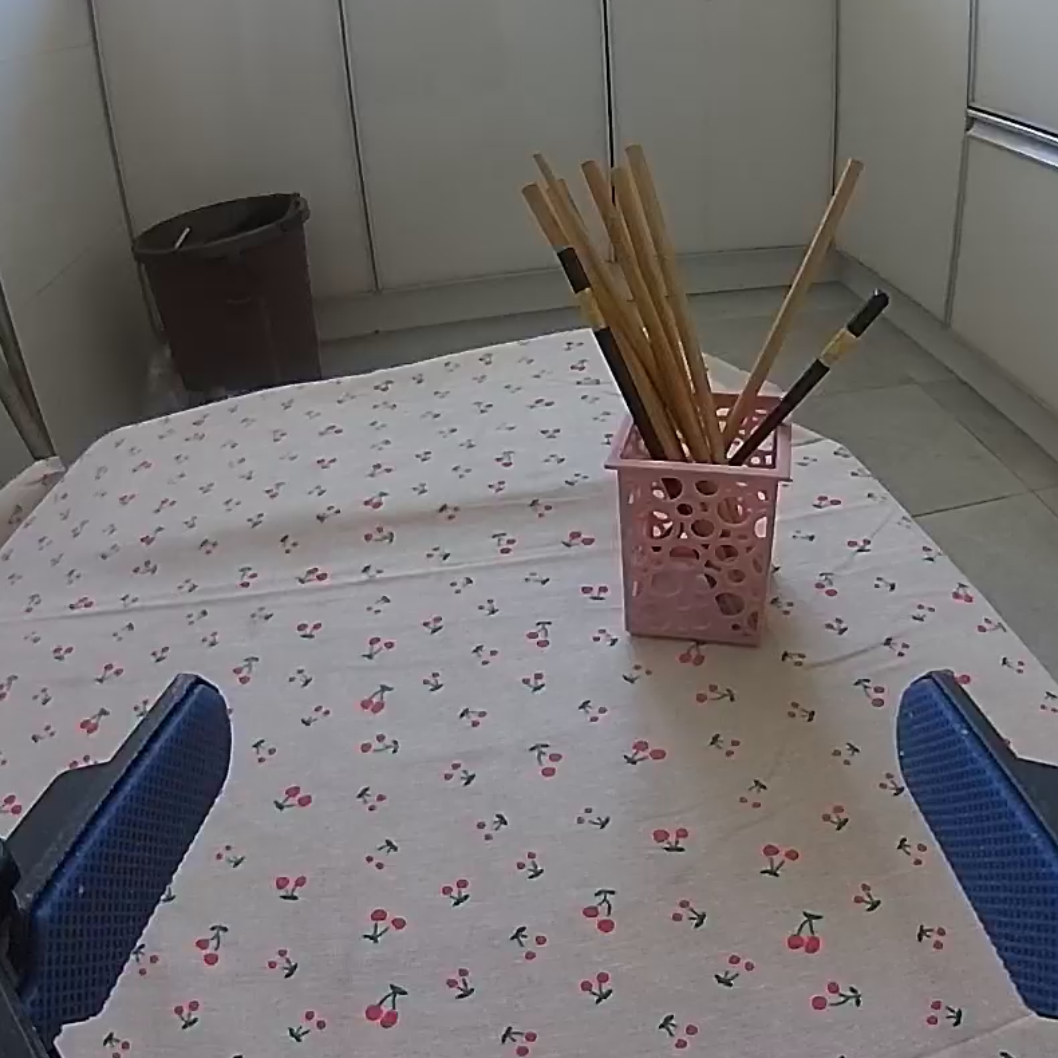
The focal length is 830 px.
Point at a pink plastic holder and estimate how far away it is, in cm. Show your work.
Location: (698, 526)
Edges: (620, 532), (773, 535)
Size in the image = √((773 − 620)² + (535 − 532)²) = 153 px
True size ≈ 6.7 cm
Depth = focal length × true size ÷ size in the image = 830 × 6.7 ÷ 153 = 36.3 cm
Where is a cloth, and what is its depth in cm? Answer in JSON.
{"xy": [518, 871], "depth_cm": 28.9}
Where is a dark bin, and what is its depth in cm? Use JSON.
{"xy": [221, 267], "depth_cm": 97.7}
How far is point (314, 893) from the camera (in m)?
0.279
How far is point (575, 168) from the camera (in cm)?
128.0
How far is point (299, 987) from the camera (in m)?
0.243
